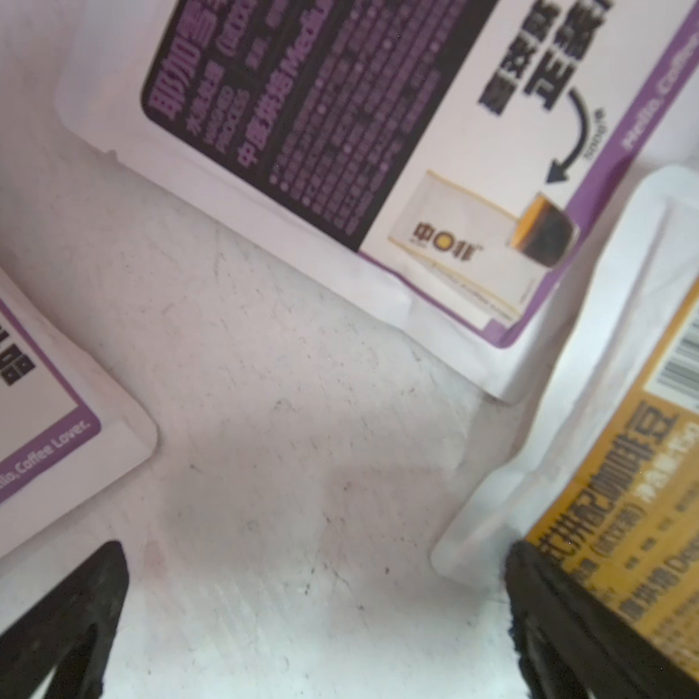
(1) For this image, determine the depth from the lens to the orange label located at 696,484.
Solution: Its depth is about 8 centimetres.
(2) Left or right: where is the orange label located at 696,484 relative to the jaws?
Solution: Right, that's it.
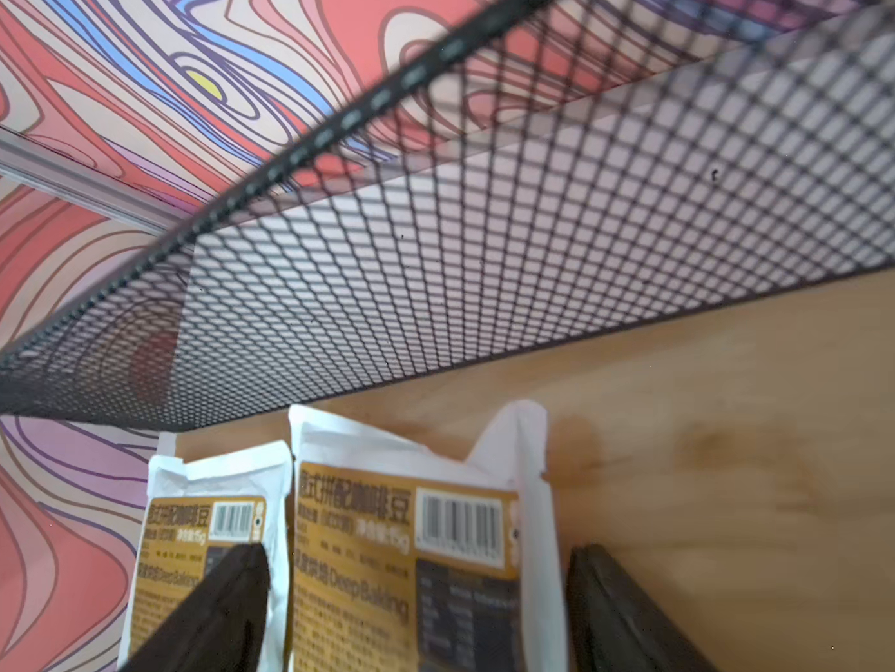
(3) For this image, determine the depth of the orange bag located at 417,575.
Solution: Its depth is about 10 centimetres.
